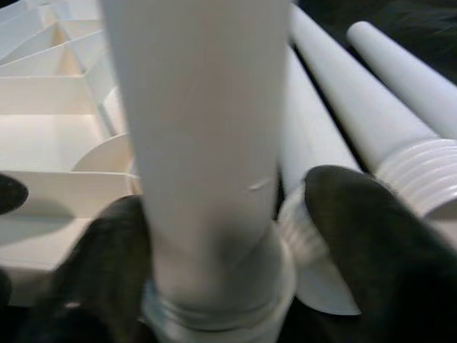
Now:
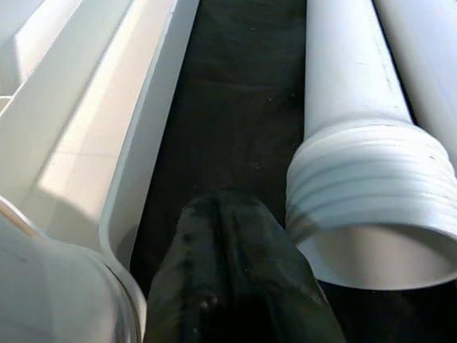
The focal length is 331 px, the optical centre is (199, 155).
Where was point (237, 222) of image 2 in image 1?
moved
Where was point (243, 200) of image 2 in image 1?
on the gripper
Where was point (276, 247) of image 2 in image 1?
on the gripper
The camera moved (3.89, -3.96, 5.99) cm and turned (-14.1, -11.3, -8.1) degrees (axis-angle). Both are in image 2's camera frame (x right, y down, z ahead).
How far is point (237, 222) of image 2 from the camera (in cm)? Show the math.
Same point in image 1: it moved, so can't triangulate
Estimated depth ≈ 6.4 cm
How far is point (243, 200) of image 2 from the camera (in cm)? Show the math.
Same point in image 1: it moves with the camera, so can't triangulate
Estimated depth ≈ 6.8 cm
